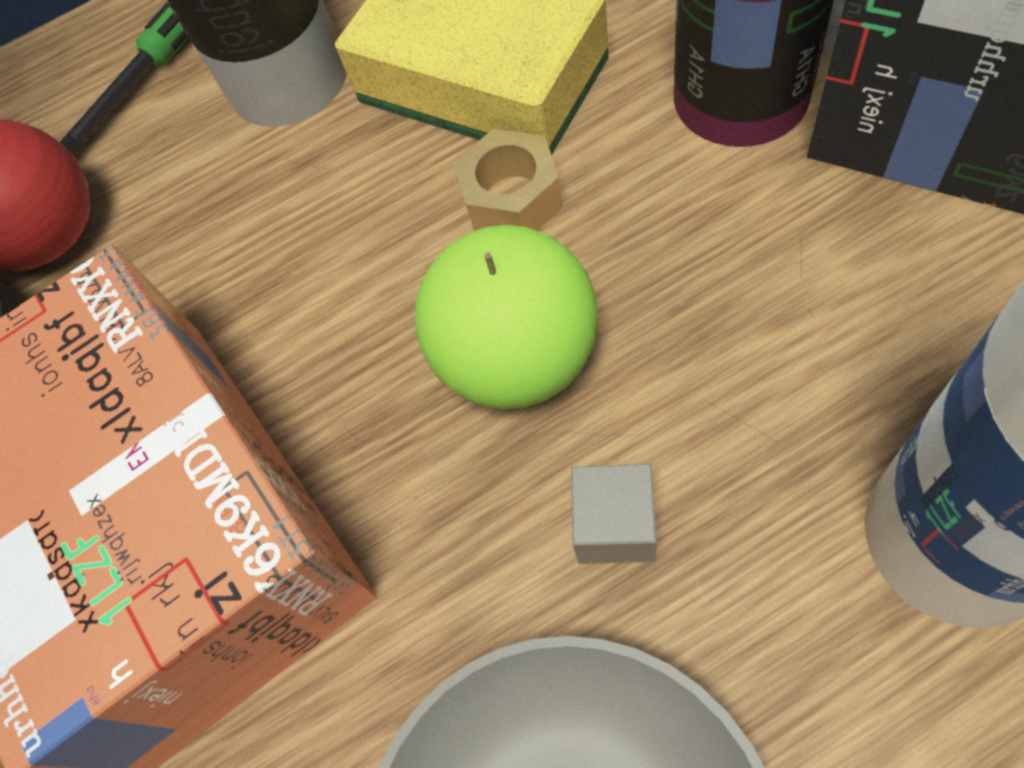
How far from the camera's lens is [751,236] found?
34.3cm

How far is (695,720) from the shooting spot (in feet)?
0.840

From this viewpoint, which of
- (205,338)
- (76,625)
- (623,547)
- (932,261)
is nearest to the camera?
(76,625)

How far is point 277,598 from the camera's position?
25.1 centimetres

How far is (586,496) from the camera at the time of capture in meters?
0.280

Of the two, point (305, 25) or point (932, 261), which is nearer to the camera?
point (932, 261)

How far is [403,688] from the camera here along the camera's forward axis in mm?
288

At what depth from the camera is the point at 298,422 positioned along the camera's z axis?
1.103 ft

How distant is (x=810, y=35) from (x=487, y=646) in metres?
0.246

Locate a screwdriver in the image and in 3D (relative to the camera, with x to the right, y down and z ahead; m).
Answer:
(150,52), at (-0.175, -0.160, 0.419)

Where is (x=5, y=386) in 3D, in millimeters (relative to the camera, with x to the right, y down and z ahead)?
(-166, 1, 283)

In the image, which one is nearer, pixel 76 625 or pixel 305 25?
pixel 76 625

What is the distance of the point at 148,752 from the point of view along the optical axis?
27.4 cm

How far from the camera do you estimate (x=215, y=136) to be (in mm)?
407

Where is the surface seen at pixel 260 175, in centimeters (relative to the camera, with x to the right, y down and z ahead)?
(-11.4, -9.4, 39.3)

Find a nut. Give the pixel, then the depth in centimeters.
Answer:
(504, 163), 36.4 centimeters

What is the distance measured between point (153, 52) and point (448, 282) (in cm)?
23.9

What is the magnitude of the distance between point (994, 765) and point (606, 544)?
129 mm

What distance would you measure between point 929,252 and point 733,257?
0.072 metres
